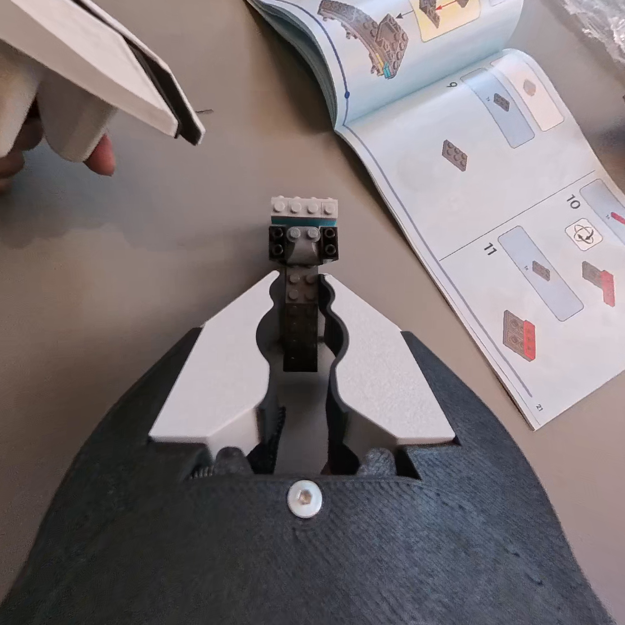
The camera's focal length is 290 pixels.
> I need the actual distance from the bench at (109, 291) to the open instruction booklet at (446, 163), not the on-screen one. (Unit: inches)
~7.9 in
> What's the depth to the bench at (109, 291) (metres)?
~0.151 m
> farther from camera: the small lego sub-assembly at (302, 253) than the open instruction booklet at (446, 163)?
no
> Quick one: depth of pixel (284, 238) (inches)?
~5.4 in
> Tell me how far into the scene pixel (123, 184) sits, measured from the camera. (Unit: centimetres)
~16.0 cm
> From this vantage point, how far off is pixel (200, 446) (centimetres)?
~6.3 cm
